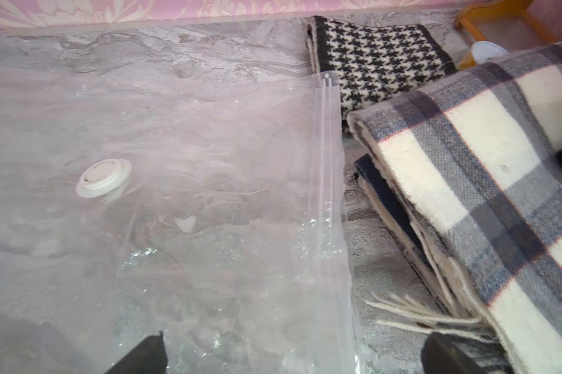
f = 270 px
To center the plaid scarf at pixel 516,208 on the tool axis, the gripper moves 195 millimetres to the right and 29 millimetres down.
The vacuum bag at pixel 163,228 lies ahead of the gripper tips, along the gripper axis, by 178 millimetres.
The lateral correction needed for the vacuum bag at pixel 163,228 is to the left.
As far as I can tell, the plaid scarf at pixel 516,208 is 236 millimetres from the camera.
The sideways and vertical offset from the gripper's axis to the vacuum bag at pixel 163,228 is 140 millimetres to the left and 72 millimetres down.
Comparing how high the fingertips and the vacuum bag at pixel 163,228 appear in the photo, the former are lower.
